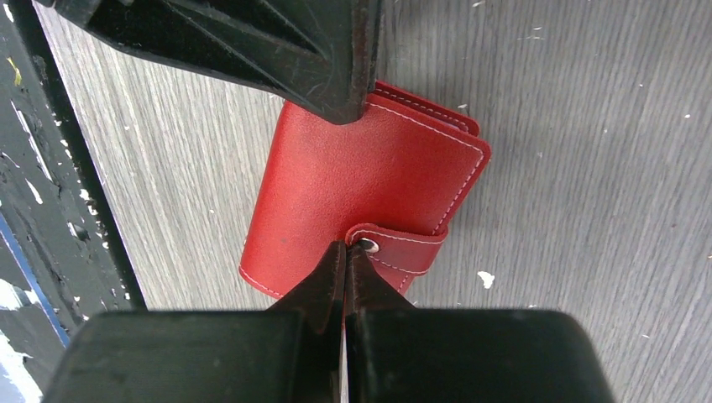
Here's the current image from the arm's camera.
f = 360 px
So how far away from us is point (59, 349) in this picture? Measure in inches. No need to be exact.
10 inches
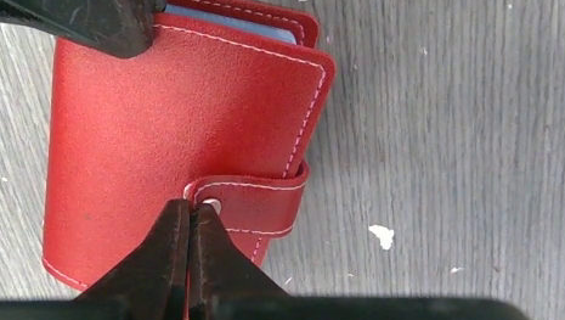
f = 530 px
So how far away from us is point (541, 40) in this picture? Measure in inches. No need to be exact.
6 inches
